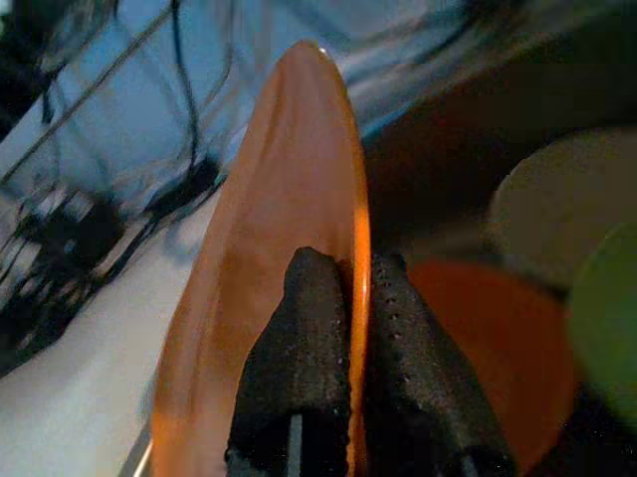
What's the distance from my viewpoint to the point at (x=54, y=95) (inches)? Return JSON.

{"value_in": 22.8}

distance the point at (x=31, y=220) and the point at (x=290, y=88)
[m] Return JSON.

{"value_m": 0.690}

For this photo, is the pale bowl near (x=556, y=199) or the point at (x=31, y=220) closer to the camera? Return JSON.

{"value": "pale bowl near (x=556, y=199)"}

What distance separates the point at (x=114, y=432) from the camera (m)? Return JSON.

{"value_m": 0.298}

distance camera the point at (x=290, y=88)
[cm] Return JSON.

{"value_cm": 16.3}

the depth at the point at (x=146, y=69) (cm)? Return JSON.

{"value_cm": 51.0}

